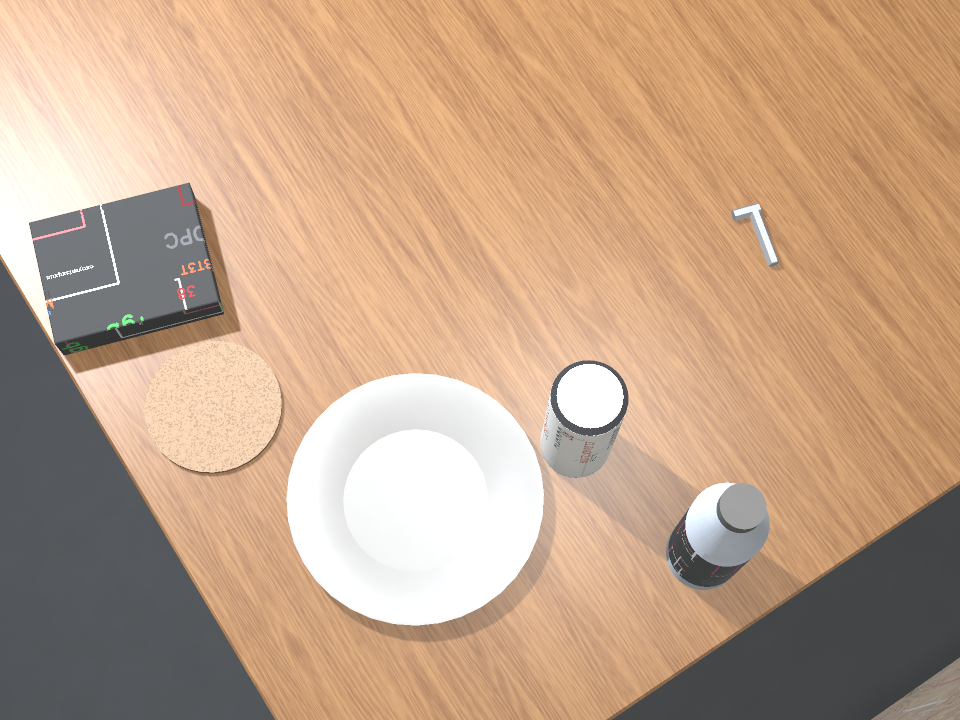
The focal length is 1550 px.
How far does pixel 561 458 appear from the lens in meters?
1.117

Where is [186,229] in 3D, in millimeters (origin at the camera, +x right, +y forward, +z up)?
(-225, 1185, 100)

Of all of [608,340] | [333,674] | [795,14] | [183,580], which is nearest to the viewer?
[333,674]

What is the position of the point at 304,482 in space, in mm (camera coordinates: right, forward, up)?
(-130, 1145, -91)

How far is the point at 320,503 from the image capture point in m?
1.144

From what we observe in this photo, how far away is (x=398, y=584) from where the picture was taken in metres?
1.128

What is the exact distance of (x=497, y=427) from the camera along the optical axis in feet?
3.809

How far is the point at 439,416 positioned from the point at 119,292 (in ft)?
0.850

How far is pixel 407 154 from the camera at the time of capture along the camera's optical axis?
1240 mm

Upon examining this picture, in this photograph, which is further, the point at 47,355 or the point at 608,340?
the point at 47,355

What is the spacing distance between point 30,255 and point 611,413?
0.485 metres

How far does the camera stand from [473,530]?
114.6cm

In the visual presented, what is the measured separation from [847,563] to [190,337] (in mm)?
1199

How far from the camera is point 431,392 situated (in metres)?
1.168

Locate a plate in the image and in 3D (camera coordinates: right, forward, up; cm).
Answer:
(415,499), at (-4.8, 115.2, -10.4)

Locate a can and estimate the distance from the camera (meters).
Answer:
(583, 418), 1.038 meters

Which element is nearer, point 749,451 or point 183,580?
point 749,451

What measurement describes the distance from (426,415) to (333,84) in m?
0.291

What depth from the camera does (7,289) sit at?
2.200 m
